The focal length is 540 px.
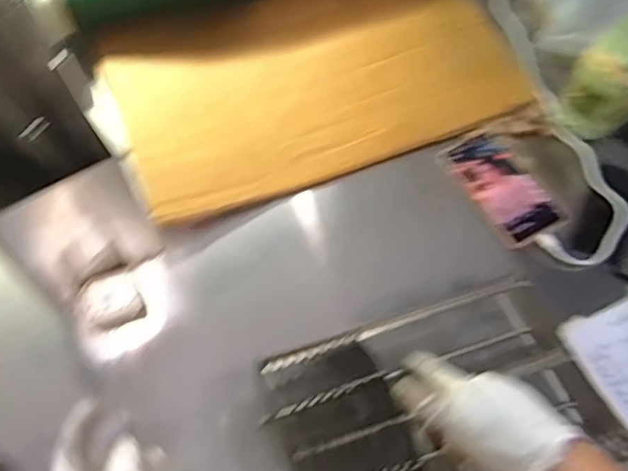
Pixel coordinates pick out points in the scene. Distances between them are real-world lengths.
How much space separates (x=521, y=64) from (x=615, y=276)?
33.3 centimetres

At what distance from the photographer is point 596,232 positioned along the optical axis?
72.5 cm

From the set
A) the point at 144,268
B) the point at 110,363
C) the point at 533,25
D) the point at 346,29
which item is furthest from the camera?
the point at 533,25

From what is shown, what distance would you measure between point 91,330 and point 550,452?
18.21 inches

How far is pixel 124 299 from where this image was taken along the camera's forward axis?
24.51 inches

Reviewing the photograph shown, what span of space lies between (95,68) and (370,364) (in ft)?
1.829

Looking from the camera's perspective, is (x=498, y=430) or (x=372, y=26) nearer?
(x=498, y=430)

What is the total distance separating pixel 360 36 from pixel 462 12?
17.5 cm

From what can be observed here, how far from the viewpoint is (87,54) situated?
0.735 metres

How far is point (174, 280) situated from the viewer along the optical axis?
665 mm

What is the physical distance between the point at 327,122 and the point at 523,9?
376 millimetres

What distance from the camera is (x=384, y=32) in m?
0.819

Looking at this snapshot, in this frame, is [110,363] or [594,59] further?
[594,59]

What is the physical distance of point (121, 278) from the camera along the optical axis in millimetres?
628

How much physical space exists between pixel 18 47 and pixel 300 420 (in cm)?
48.5

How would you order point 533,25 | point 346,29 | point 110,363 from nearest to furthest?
point 110,363
point 346,29
point 533,25

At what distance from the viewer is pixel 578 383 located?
62.1cm

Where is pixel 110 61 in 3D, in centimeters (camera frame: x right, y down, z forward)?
(-29.2, -25.1, 73.8)

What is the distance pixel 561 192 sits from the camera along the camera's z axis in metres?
0.739

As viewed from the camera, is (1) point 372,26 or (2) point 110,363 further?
(1) point 372,26

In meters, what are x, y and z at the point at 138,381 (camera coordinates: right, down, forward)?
(-0.201, 0.166, 0.593)

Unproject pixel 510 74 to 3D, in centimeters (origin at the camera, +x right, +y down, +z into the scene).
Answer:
(28.3, -23.7, 83.4)

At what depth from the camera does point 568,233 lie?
722 mm
